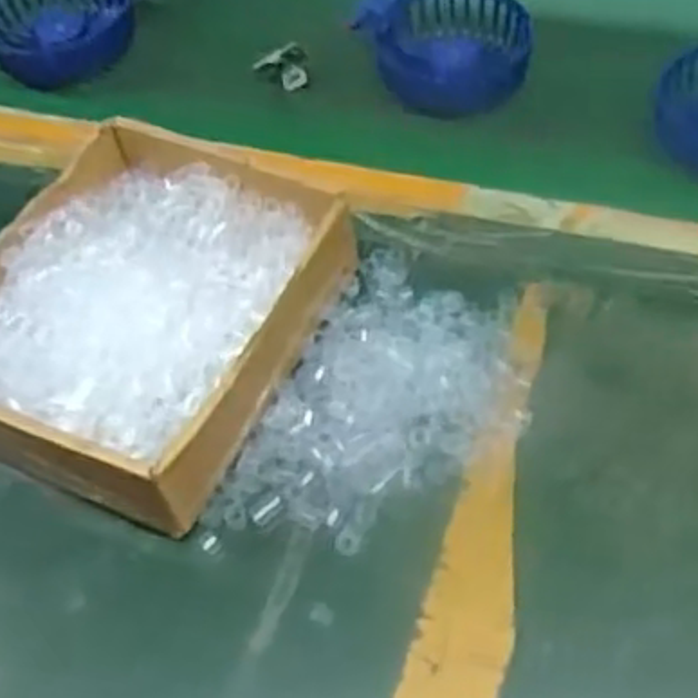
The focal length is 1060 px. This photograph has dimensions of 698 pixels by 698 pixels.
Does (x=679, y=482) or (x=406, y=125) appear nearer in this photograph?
(x=679, y=482)

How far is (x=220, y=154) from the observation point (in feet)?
1.645

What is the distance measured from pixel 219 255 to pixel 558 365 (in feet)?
0.526

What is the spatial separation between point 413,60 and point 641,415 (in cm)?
25.3

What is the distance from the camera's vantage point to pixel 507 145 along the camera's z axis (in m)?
0.638

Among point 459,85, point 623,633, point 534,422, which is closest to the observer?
point 623,633

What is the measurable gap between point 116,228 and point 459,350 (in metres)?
0.167

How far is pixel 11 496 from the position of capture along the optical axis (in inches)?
18.66

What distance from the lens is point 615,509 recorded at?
43.1 centimetres

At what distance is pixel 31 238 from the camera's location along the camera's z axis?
48.6 centimetres

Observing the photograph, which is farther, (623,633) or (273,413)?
(273,413)

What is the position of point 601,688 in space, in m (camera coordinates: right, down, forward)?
(0.095, 0.128, 0.397)

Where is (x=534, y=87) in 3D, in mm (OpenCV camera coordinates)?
(114, -160, 635)

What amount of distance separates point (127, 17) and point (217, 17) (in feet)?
0.196

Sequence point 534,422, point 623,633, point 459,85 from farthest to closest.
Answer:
point 459,85
point 534,422
point 623,633

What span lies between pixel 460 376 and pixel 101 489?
15.9 cm

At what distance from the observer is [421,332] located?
1.576 ft

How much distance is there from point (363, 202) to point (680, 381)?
18.0 cm

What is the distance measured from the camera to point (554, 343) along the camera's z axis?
18.72 inches

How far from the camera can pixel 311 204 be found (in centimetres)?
48.9

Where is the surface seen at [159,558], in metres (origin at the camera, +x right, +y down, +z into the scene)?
(-0.078, 0.087, 0.450)

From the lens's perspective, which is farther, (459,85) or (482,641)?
(459,85)

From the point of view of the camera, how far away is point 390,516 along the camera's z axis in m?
0.442
